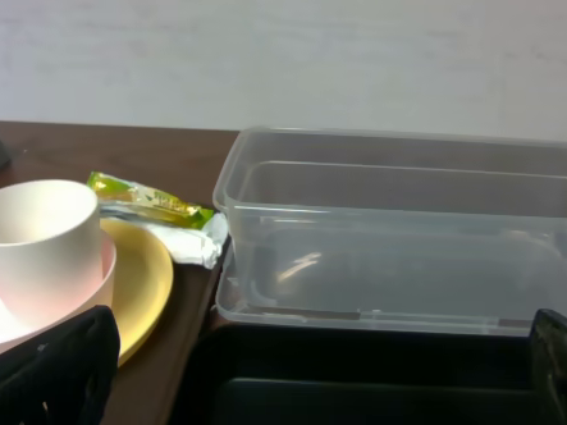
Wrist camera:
**How far would my fingertips travel in a straight line to get to the yellow plate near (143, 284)?**
About 25.6 cm from the yellow plate.

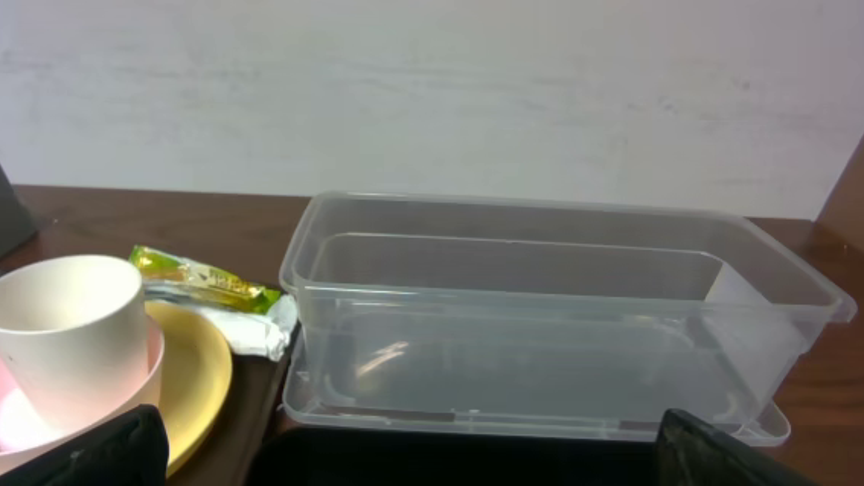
**How far would my fingertips travel in a straight line to get to the yellow plate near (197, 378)?**
About 25.7 cm from the yellow plate.

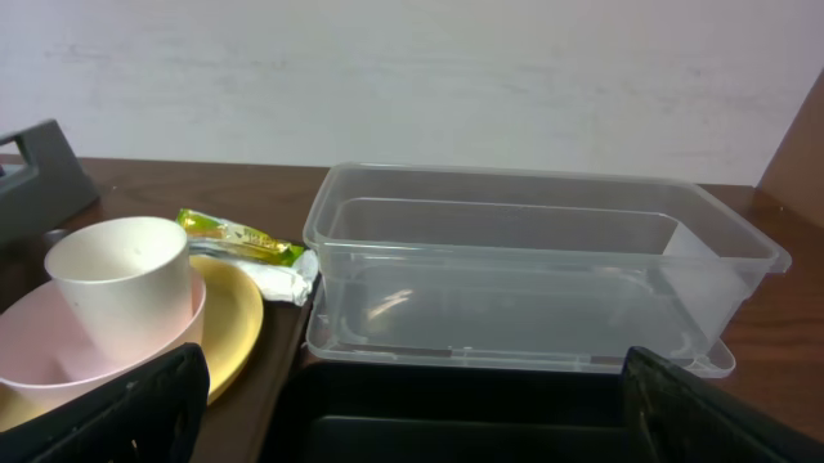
**How far would my fingertips travel in a straight line to get to the white cup?**
About 26.8 cm from the white cup.

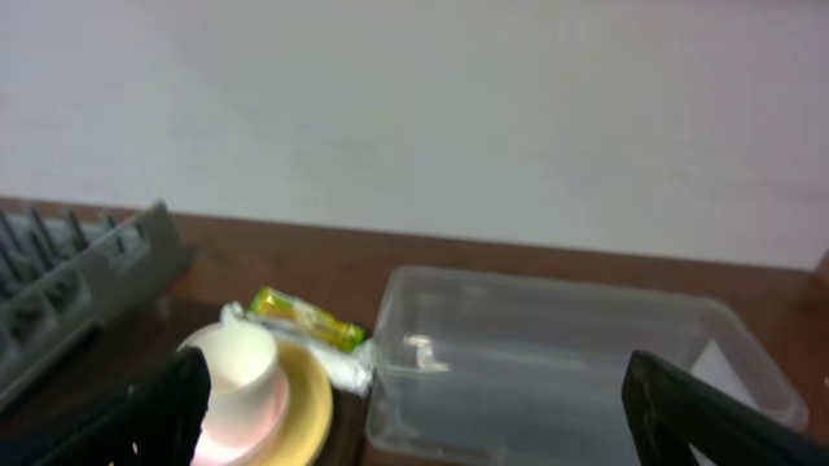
**How far would my fingertips travel in a straight line to get to the white cup?**
About 30.2 cm from the white cup.

